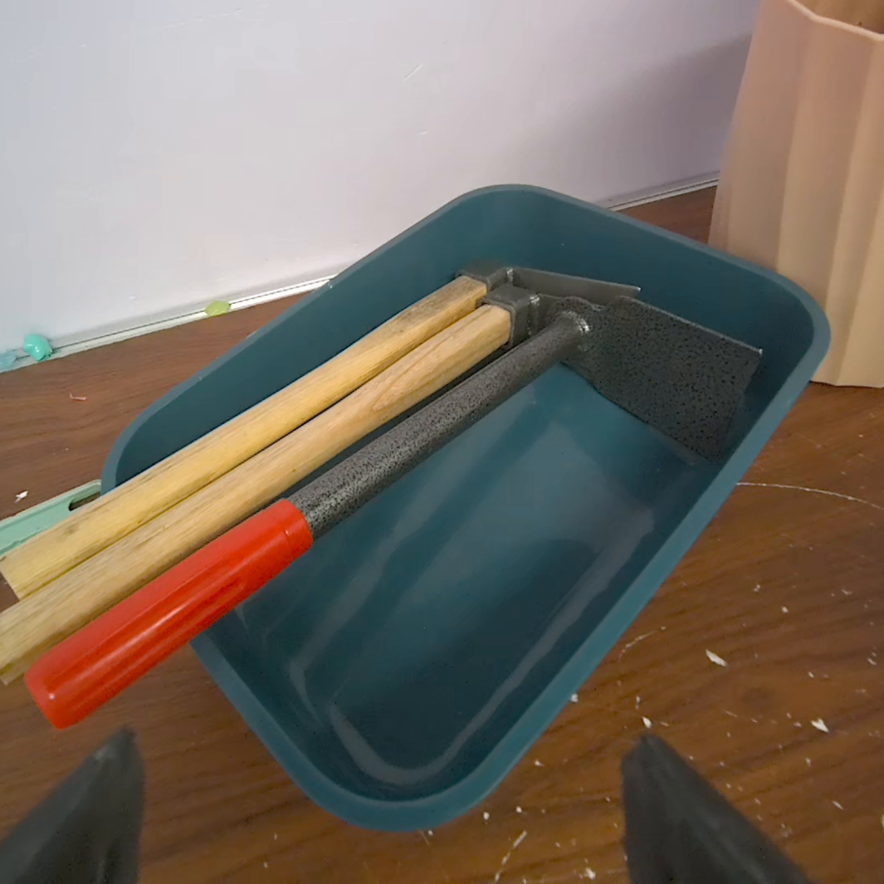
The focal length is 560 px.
Q1. If the arm picks up objects in order from the right of the image to the left, which does it grab first, the dark speckled metal shaft or the red grip?
A1. The dark speckled metal shaft

Q2. If a crop mistakenly cut the red grip out of the photo, which half was removed, left or right?
A2. Left

Q3. A caption banner slides in from one edge of the photo. From which edge, bottom or top, must it come to cover the dark speckled metal shaft before the red grip?
A3. Top

Q4. Rotating the picture 90 degrees counterclockwise, which would sit farther right, the dark speckled metal shaft or the red grip?
A4. The red grip

